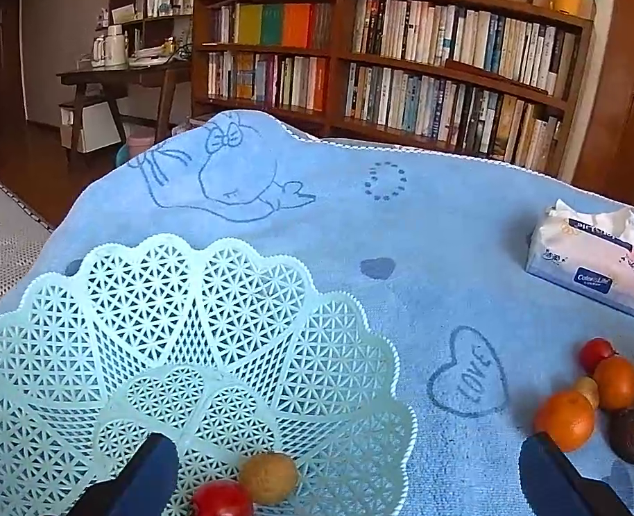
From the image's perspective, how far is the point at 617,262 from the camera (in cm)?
32.2

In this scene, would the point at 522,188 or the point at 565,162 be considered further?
the point at 565,162

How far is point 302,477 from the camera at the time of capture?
0.192 meters

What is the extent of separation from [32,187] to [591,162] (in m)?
3.105

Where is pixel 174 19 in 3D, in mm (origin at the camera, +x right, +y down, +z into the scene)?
(-832, -1406, 2109)

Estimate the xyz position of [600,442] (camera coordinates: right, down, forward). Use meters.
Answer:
(0.186, 0.115, 0.215)

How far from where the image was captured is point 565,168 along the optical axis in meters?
1.266

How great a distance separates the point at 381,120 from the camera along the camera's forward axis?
57.88 inches

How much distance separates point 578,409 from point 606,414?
0.200 ft

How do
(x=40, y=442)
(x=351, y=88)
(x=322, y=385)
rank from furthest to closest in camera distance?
1. (x=351, y=88)
2. (x=322, y=385)
3. (x=40, y=442)

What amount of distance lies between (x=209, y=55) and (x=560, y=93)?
1.517 metres

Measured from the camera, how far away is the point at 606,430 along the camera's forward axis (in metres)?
0.222

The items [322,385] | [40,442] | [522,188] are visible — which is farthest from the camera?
[522,188]

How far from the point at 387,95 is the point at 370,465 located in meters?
1.428

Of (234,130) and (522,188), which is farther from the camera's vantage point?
(522,188)

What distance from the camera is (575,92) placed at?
100.5cm

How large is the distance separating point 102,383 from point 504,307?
298mm

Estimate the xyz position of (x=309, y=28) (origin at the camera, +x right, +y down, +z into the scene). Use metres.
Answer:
(-0.041, -0.908, 1.517)

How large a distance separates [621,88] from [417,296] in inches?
51.09

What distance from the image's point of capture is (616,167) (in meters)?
1.153

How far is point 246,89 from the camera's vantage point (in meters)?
1.789

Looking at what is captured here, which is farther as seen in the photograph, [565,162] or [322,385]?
[565,162]

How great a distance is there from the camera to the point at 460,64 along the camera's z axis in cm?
121.6
